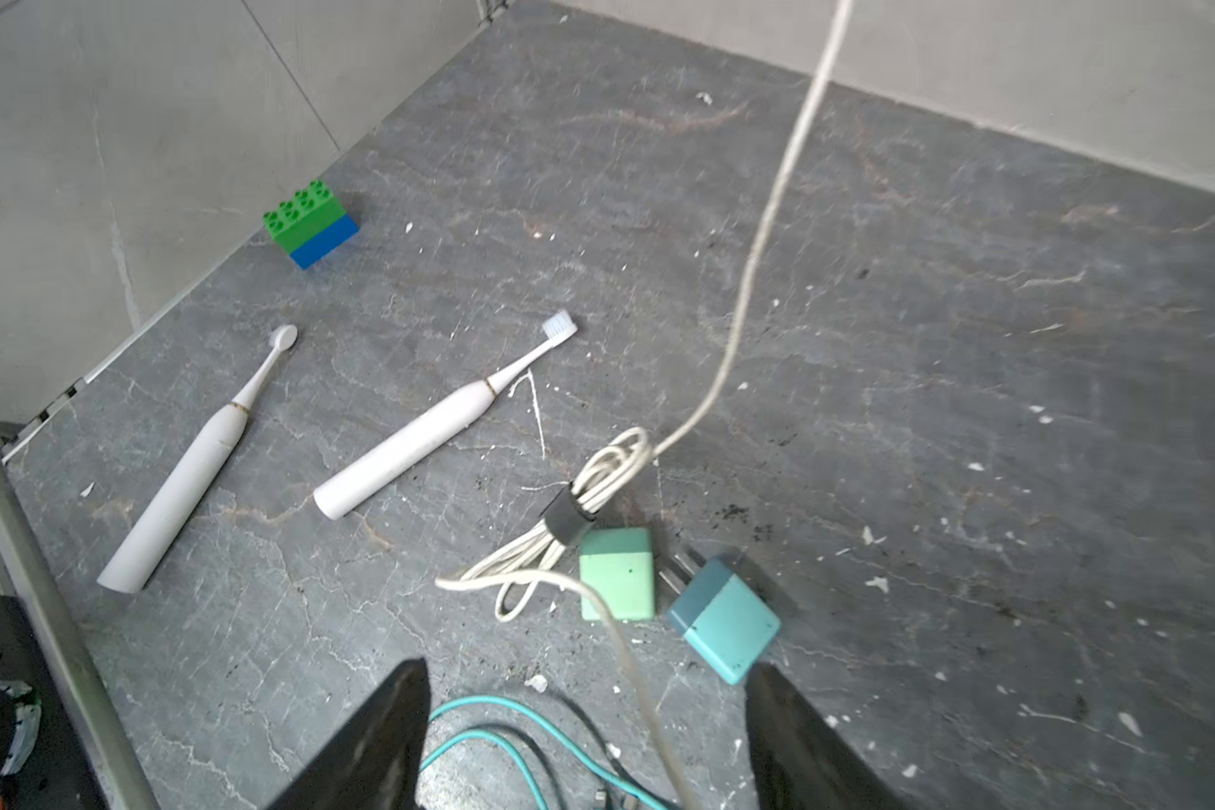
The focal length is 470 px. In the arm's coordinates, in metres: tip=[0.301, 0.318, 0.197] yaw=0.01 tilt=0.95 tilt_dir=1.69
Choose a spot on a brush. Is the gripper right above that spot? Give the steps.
Brush: pixel (452, 414)
Spot straight below the gripper: (643, 677)
Gap right in the picture ≈ -0.125 m
Gap up in the picture ≈ 0.149 m
Picture right, in the arm's axes = (cos(yaw), sin(yaw)) = (cos(0.01), sin(0.01)) = (1.000, 0.010)
Picture up, in the arm's axes = (-sin(yaw), cos(yaw)) = (-0.010, 1.000)
Move = gap right × picture right + gap up × picture up = -0.125 × (1.000, 0.010) + 0.149 × (-0.010, 1.000) = (-0.126, 0.148) m
New position = tip + move = (0.301, 0.318) + (-0.126, 0.148) = (0.175, 0.466) m
Length of the move = √((-0.126)² + 0.148²) = 0.194 m
Lined up (within 0.02 m)? 0.194 ≥ 0.02, so no
